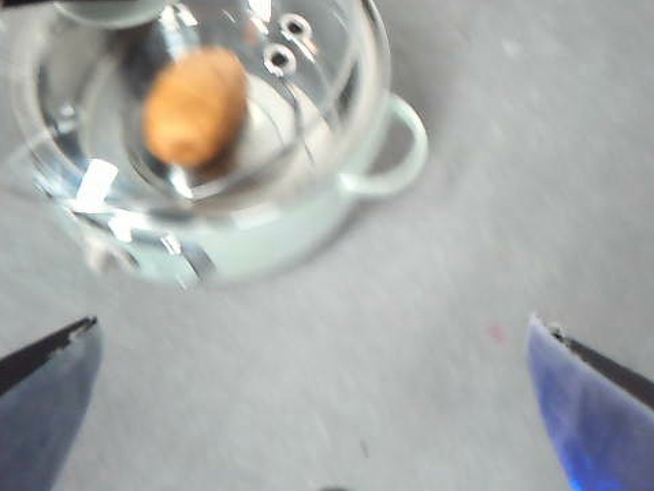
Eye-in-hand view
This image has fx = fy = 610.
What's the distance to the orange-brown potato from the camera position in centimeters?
About 40.5 cm
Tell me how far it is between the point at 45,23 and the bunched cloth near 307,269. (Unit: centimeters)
No bunched cloth visible
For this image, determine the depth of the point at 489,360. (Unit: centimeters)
About 47.7 cm
